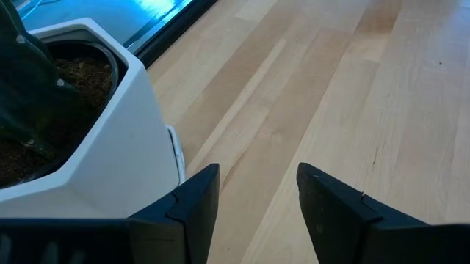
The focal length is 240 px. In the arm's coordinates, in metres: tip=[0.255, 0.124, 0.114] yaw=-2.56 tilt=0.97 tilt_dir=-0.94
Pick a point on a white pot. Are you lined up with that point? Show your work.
White pot: pixel (118, 174)
Spot straight below the gripper: (259, 236)
Error right in the image: about -0.081 m
Error up in the image: about 0.014 m
Image right, in the arm's axes = (cos(yaw), sin(yaw)) = (cos(-2.56), sin(-2.56)) = (-0.836, -0.549)
Image up, in the arm's axes = (-sin(yaw), cos(yaw)) = (0.549, -0.836)
Move = error right * image right + error up * image up = -0.081 * (-0.836, -0.549) + 0.014 * (0.549, -0.836) = (0.075, 0.033) m
New position = tip + move = (0.255, 0.124) + (0.075, 0.033) = (0.330, 0.157) m
Distance to move = sqrt(0.075^2 + 0.033^2) = 0.082 m
Lined up (within 0.02 m)? 0.082 >= 0.02, so no
